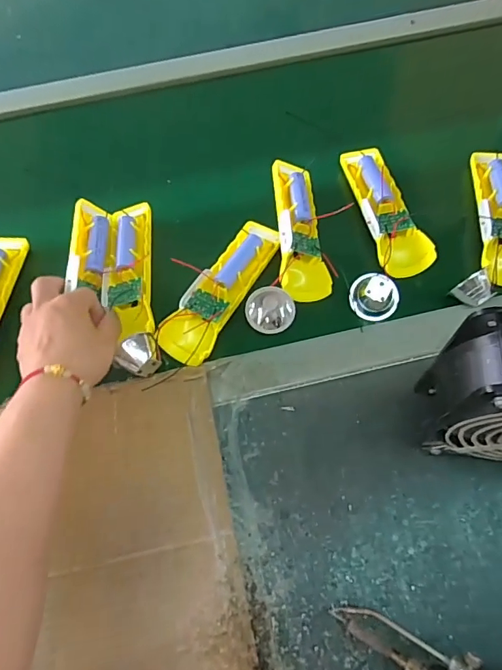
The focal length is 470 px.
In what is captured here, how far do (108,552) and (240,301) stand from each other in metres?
0.23

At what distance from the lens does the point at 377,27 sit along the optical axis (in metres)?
0.56

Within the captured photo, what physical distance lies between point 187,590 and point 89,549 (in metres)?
0.08

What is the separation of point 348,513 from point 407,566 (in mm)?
53

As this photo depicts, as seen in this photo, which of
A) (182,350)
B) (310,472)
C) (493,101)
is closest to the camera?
(310,472)

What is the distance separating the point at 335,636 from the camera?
0.32 meters

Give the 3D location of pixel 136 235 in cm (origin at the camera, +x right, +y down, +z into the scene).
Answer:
(-11.1, -9.7, 45.3)

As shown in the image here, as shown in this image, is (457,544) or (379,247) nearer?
(457,544)

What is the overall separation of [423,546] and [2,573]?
0.913 ft

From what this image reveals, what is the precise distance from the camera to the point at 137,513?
36.0 cm

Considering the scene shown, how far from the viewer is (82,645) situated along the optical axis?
322mm

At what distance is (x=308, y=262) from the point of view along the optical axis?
444mm

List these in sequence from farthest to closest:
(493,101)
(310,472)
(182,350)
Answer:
(493,101) > (182,350) > (310,472)

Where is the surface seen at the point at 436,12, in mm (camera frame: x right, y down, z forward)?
(220, -382, 553)

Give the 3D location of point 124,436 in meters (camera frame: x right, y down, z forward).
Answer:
(-0.104, 0.083, 0.384)

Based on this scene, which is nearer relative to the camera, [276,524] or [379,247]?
[276,524]

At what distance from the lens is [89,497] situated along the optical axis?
364mm

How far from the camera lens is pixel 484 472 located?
36.6cm

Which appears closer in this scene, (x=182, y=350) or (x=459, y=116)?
(x=182, y=350)

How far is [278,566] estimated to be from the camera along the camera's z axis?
0.34 meters

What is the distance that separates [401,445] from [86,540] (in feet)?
0.83

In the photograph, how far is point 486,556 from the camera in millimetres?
340

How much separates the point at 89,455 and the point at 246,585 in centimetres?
15.7
